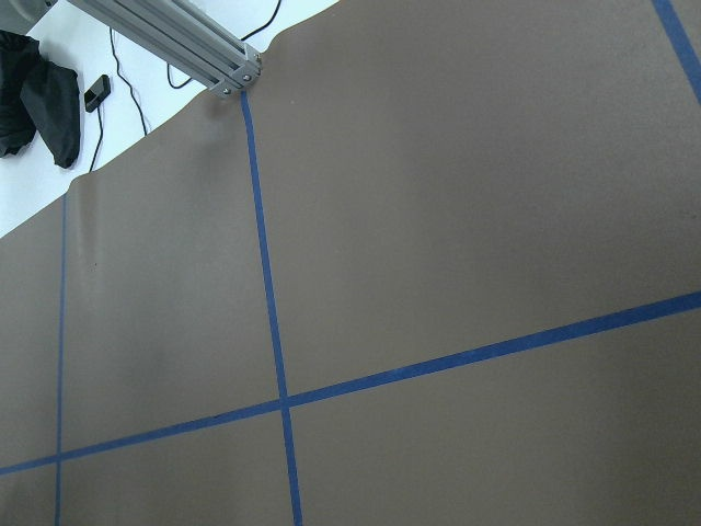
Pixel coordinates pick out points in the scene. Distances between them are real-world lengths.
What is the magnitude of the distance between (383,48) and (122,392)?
19.85 inches

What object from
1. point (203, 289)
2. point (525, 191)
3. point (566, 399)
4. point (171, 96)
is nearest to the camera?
point (566, 399)

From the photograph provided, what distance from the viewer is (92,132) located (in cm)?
101.4

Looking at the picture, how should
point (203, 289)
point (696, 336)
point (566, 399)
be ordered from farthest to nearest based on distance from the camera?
1. point (203, 289)
2. point (566, 399)
3. point (696, 336)

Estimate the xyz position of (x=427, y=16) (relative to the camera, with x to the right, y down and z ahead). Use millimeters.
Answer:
(73, -231, 477)

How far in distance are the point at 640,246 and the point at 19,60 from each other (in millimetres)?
1263

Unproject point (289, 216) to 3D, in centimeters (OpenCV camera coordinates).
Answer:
(-6.4, -4.7, 52.6)

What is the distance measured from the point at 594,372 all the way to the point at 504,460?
0.295 feet

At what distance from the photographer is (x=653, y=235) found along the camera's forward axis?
13.35 inches

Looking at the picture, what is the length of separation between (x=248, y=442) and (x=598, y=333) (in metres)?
0.336

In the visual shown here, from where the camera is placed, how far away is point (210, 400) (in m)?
0.537

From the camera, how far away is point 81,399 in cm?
66.9

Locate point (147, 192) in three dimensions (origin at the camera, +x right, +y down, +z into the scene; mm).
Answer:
(-273, -92, 678)

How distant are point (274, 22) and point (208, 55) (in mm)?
260

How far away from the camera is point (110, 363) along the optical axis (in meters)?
0.651

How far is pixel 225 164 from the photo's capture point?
0.599 metres

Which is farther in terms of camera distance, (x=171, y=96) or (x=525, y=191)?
(x=171, y=96)

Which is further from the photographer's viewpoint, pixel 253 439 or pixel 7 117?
pixel 7 117

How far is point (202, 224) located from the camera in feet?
1.974

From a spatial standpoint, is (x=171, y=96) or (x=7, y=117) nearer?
(x=171, y=96)

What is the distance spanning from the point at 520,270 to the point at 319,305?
7.51 inches

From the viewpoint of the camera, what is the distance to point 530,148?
0.397 meters

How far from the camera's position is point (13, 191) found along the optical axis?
45.71 inches
